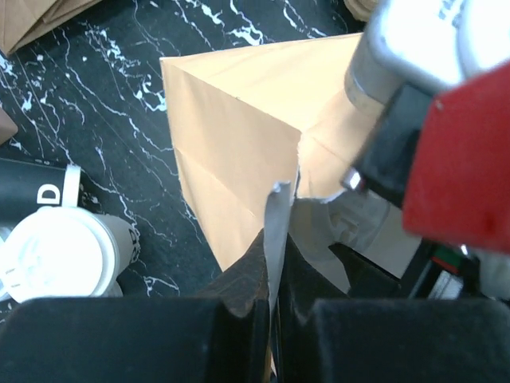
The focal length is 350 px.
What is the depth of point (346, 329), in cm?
3.2
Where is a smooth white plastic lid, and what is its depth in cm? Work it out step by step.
Pixel: (59, 245)
Edges: (4, 257), (114, 248)
Apparent size = sqrt((114 - 4)^2 + (257 - 248)^2) = 110 px
Physical size: about 8.5 cm
Depth = focal length * physical size / apparent size = 350 * 8.5 / 110 = 27.0 cm
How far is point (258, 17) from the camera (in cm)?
41.1
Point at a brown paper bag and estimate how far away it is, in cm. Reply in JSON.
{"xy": [19, 20], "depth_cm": 34.8}
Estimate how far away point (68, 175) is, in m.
0.340
